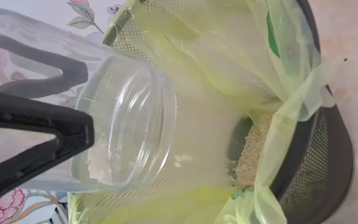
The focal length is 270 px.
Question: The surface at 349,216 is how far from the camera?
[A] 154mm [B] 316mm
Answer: B

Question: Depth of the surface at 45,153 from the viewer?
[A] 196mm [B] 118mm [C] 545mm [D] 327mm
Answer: B

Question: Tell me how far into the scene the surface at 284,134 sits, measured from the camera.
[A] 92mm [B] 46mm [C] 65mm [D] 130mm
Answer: D

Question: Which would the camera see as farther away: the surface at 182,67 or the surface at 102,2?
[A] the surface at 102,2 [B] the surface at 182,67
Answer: A

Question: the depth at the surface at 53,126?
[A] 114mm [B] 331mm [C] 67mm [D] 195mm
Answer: A

